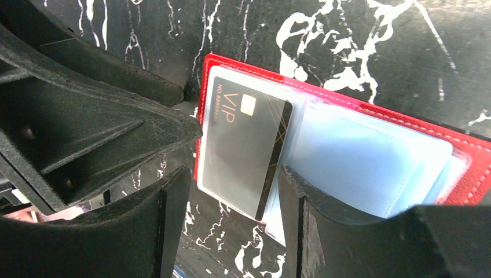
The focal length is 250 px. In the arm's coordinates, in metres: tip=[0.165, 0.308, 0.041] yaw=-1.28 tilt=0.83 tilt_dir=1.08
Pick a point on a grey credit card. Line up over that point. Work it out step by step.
Grey credit card: at (249, 114)
Going straight down, the gripper lands at: (247, 163)
Error right in the picture ~ 0.002 m
Error up in the picture ~ 0.032 m
Picture right, in the arm's axes = (cos(yaw), sin(yaw)) = (cos(-1.28), sin(-1.28)) = (0.287, -0.958)
Picture up, in the arm's axes = (-sin(yaw), cos(yaw)) = (0.958, 0.287)
Move = error right * picture right + error up * picture up = 0.002 * (0.287, -0.958) + 0.032 * (0.958, 0.287) = (0.031, 0.007) m
Goal = tip + move = (0.165, 0.308) + (0.031, 0.007) = (0.196, 0.315) m
Distance to move = sqrt(0.031**2 + 0.007**2) = 0.032 m
Lined up before the move (within 0.02 m)? 0.032 >= 0.02, so no
